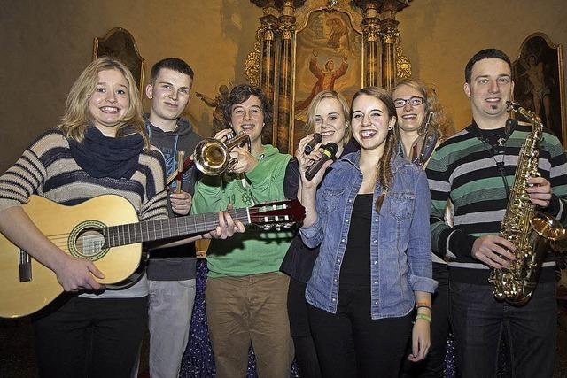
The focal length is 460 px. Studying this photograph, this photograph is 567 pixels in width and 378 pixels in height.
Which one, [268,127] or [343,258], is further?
[268,127]

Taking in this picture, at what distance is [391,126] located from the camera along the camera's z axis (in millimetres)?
2564

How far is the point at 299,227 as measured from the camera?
2.64 m

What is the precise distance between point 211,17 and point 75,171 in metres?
8.48

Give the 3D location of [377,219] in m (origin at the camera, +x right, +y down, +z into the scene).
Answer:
(0.48, 0.16, 2.33)

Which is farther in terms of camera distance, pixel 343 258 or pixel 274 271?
pixel 274 271

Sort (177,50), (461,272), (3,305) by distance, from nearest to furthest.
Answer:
(3,305)
(461,272)
(177,50)

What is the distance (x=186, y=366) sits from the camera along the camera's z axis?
11.2 ft

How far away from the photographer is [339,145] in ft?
10.1

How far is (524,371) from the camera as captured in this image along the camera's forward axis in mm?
2395

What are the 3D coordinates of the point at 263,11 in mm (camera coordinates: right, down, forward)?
(-437, -3883, 10047)

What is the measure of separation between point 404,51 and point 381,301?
9080 mm

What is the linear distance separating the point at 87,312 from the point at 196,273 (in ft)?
3.52

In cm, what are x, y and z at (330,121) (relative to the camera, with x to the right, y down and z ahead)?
(32, -45, 305)

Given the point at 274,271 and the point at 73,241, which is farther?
the point at 274,271

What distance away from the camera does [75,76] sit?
7965 millimetres

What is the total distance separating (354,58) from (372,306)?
8.55 meters

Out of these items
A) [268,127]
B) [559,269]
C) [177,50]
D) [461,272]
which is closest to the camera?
[461,272]

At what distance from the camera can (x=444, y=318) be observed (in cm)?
290

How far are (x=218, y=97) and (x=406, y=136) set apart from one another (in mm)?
6375

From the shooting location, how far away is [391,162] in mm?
2531

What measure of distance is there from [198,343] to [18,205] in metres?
1.72

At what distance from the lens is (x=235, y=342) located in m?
2.84
